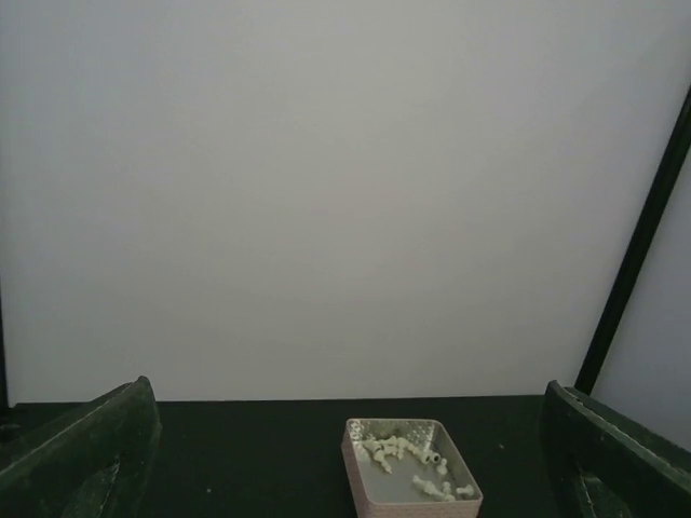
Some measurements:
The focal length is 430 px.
Need depth of point [572, 235] from the camera. Tell me briefly. -> 88.5 cm, roughly.
How far apart are point [586, 26] and point [44, 28] in real space, point to point? Tell me briefly. -> ~84.7 cm
Find the distance between point [44, 28] and the camera. Answer in a sentence. -> Point [44, 28] sits about 54.7 cm away.
